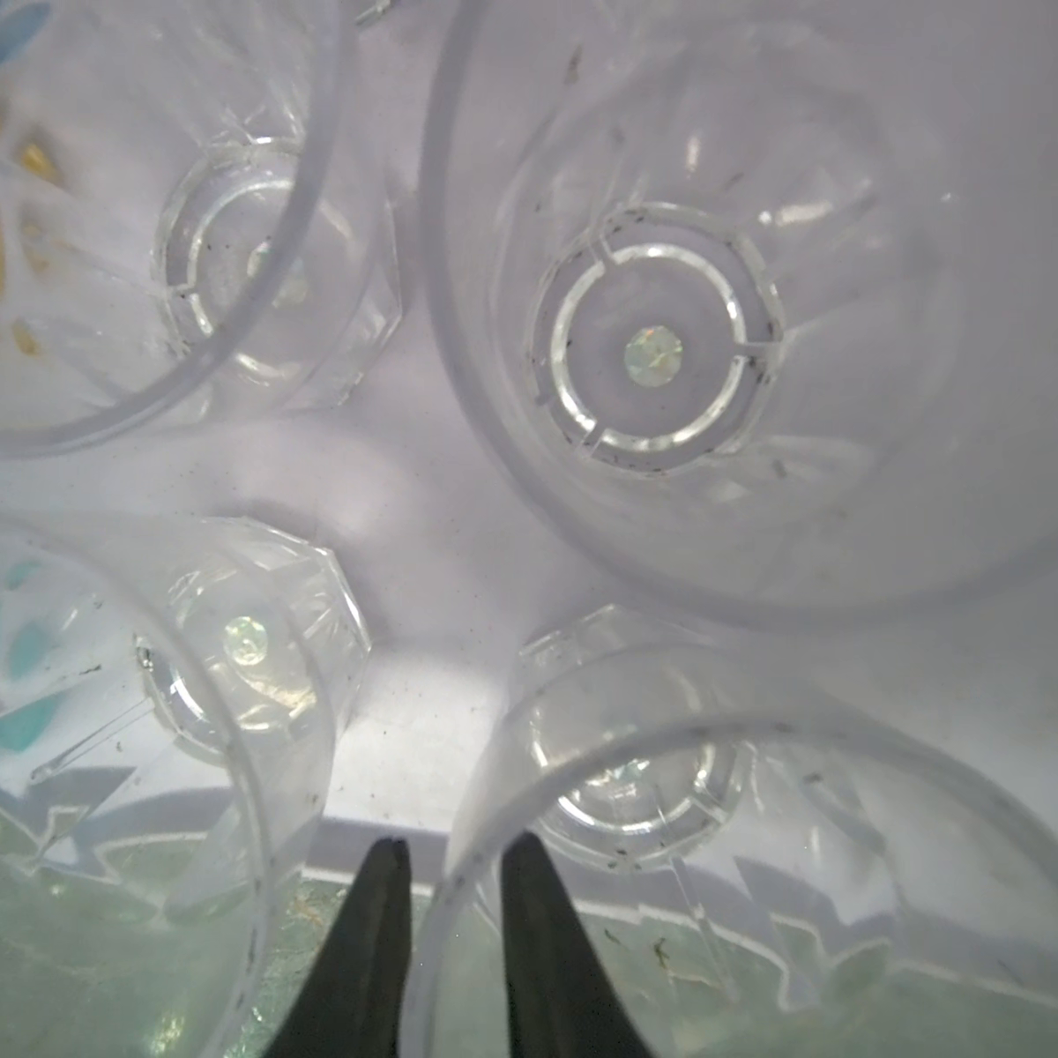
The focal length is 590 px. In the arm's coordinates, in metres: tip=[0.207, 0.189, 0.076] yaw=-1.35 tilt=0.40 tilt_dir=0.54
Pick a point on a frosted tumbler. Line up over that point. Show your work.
Frosted tumbler: pixel (775, 831)
Going straight down, the gripper lands at: (479, 701)
Error right in the image ≈ 0.072 m
Error up in the image ≈ -0.023 m
Image right, in the arm's axes = (cos(yaw), sin(yaw)) = (cos(-1.35), sin(-1.35)) = (0.219, -0.976)
Image up, in the arm's axes = (-sin(yaw), cos(yaw)) = (0.976, 0.219)
Move = error right × image right + error up × image up = 0.072 × (0.219, -0.976) + (-0.023) × (0.976, 0.219) = (-0.007, -0.075) m
New position = tip + move = (0.207, 0.189) + (-0.007, -0.075) = (0.200, 0.114) m
Distance to move = √((-0.007)² + (-0.075)²) = 0.075 m
Lined up before moving (within 0.02 m)? 0.075 ≥ 0.02, so no
